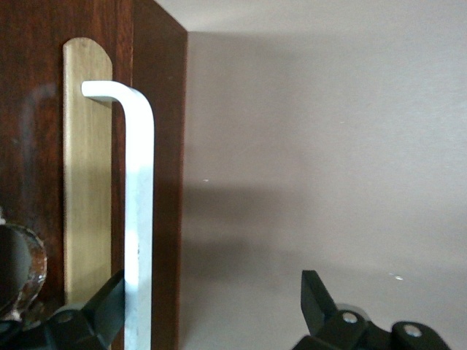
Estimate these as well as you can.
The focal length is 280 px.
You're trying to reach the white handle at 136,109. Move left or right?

left

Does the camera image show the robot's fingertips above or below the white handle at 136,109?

below

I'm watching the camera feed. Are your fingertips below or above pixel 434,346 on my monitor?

above

